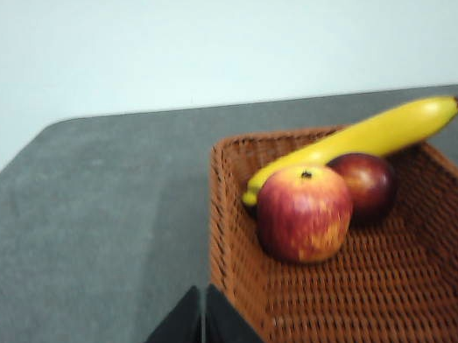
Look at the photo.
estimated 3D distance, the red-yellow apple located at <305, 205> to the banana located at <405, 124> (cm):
13.4
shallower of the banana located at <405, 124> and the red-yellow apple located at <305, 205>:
red-yellow apple
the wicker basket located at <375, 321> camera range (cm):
25.9
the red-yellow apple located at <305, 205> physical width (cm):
6.6
